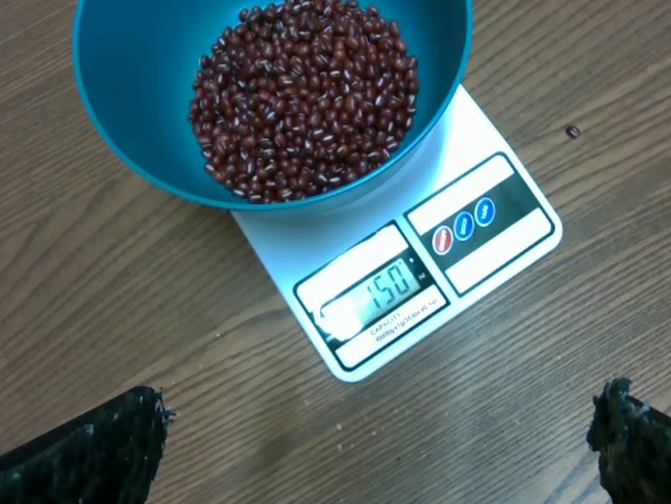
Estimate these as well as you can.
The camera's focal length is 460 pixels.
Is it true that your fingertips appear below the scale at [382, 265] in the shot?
Yes
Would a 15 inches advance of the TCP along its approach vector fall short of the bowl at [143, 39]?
No
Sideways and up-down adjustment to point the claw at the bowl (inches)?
Left by 4.6 inches / up by 2.7 inches
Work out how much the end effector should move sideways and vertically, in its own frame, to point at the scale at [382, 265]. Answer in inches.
Left by 0.1 inches / down by 1.7 inches
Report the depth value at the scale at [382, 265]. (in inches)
9.8 inches
